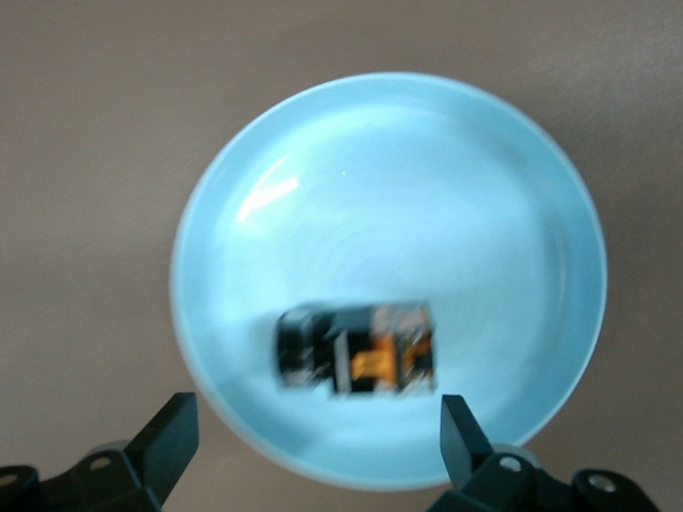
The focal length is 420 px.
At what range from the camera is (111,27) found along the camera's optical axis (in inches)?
7.17

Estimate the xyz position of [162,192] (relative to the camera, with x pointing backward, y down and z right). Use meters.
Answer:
(-0.196, -0.032, -0.087)

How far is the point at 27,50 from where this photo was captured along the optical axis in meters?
0.186

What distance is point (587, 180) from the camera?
18.5cm

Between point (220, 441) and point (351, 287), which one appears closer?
point (351, 287)

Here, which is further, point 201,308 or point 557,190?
point 201,308

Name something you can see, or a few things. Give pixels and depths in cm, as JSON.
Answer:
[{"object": "blue plate", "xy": [427, 170], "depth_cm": 18.1}, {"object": "orange switch", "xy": [359, 348], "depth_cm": 16.7}]

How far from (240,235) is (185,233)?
0.078 feet

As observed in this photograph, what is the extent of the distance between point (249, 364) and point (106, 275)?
8.5cm

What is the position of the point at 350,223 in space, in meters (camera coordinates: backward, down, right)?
(-0.188, -0.017, 0.003)

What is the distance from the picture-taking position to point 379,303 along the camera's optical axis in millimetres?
195

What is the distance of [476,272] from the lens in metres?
0.189

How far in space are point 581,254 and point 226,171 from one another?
0.156 meters

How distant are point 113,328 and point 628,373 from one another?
25.9 cm

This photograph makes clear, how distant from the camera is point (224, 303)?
0.195 m

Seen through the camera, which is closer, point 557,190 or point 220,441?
point 557,190

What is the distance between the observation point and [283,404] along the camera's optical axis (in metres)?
0.205

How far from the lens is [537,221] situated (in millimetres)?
180
